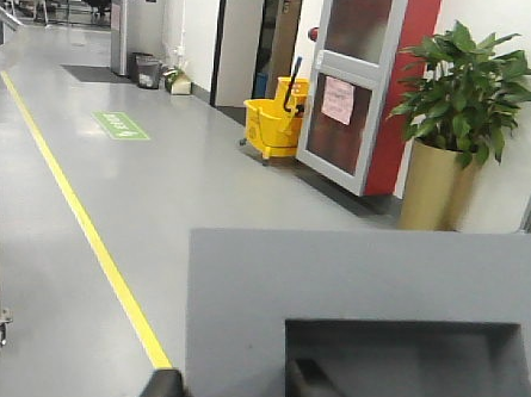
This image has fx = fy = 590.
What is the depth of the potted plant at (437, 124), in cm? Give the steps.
True size ≈ 50.1 cm
Edge pixels: (391, 111), (503, 143)
Size in pixels = sqrt((503 - 391)^2 + (143 - 111)^2) = 116 px
Distance = focal length * true size / size in pixels = 590 * 50.1 / 116 = 254.8 cm
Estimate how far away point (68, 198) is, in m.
2.983
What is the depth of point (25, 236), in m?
2.528
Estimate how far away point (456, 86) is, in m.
2.547
